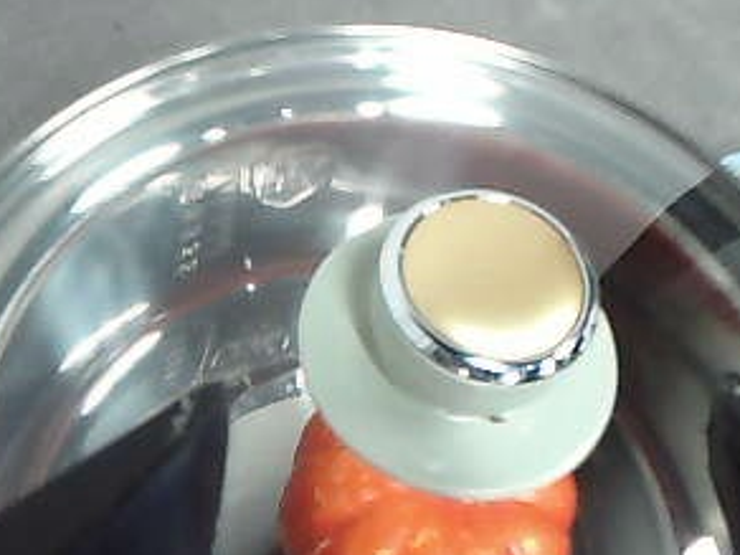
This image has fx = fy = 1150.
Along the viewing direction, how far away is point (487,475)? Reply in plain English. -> Approximately 23.0 cm.
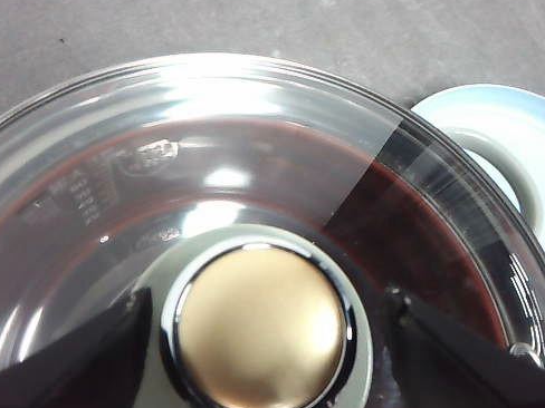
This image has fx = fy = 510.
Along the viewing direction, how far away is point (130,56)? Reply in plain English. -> Approximately 36.6 cm.
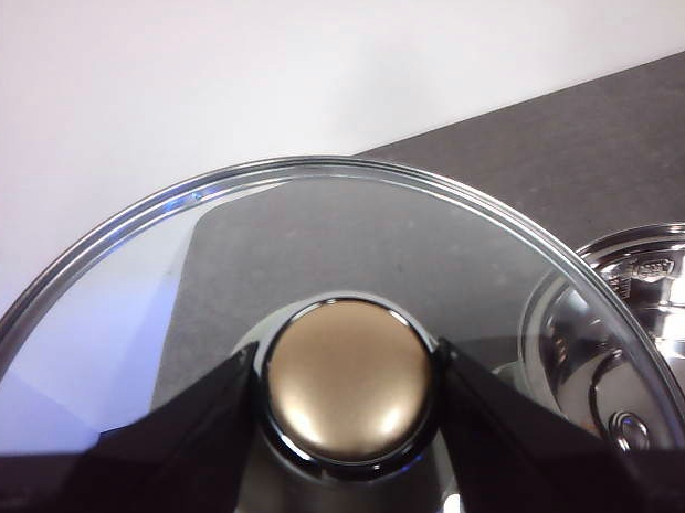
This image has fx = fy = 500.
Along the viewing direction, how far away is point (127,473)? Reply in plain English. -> Approximately 6.6 cm.
